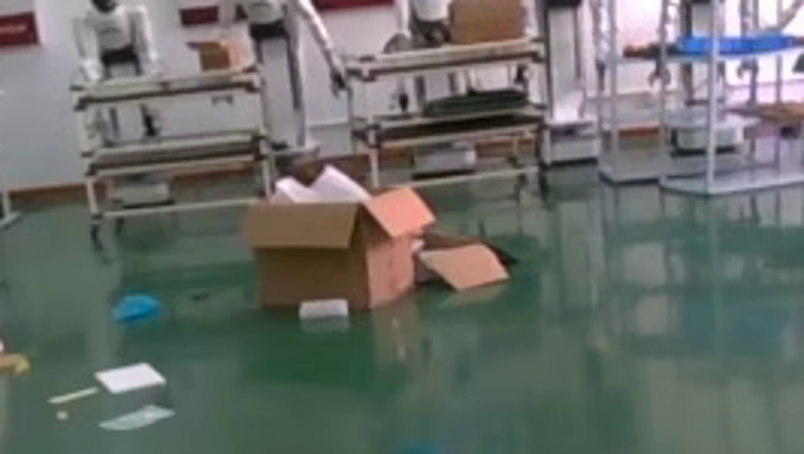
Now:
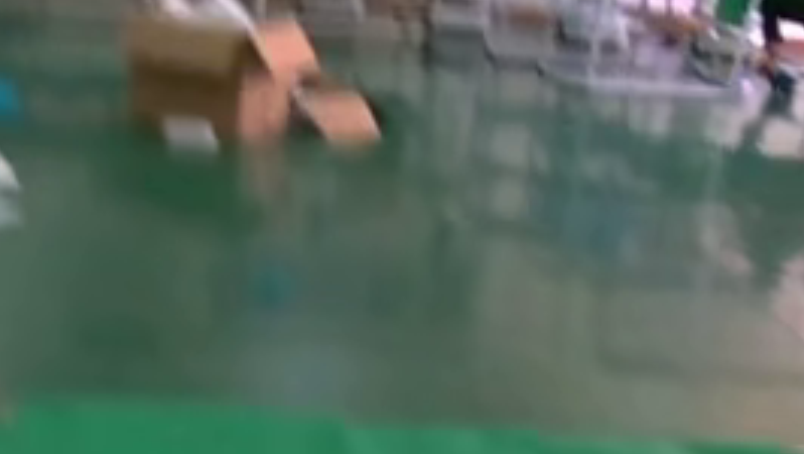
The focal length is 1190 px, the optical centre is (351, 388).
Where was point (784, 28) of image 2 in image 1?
out of view
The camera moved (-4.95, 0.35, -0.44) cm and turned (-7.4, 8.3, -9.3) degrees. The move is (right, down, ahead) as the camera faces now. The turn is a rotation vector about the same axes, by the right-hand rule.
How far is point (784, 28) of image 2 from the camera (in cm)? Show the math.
Match in image 1: out of view, so can't triangulate
Depth by eye: about 594.7 cm
